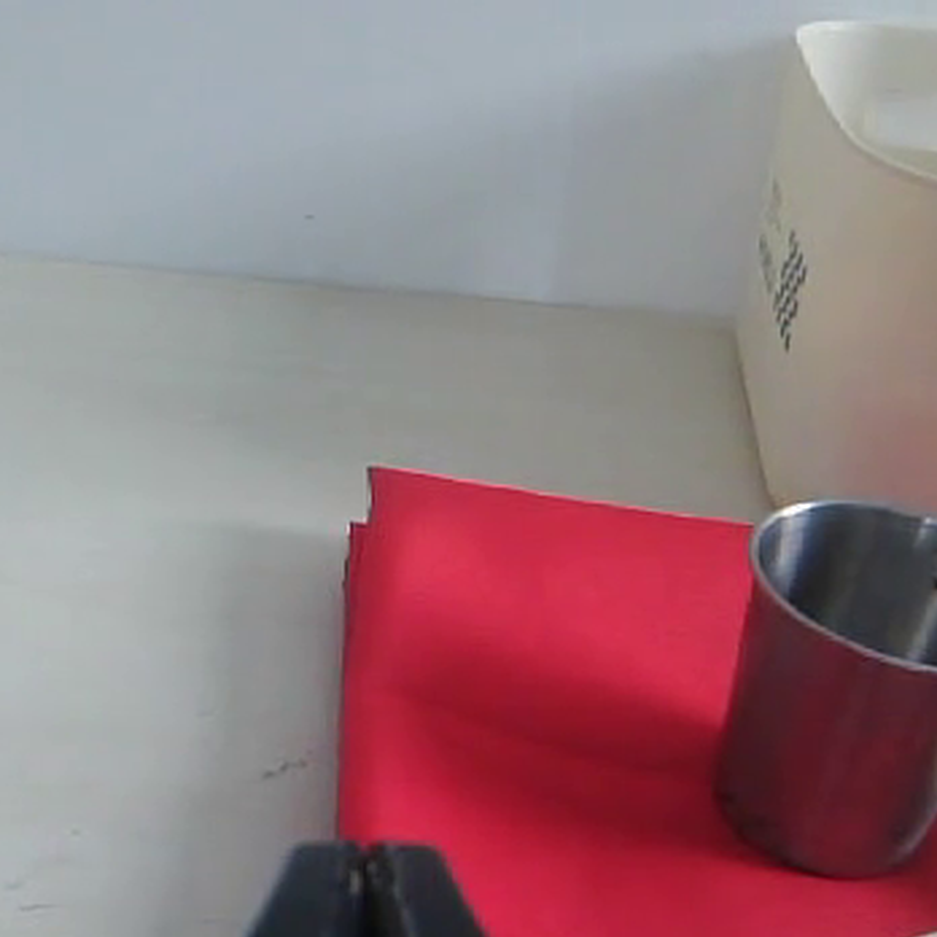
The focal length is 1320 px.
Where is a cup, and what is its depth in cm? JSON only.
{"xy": [876, 685], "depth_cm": 31.6}
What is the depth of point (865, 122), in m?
0.628
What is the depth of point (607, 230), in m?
0.655
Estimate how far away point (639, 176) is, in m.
0.640
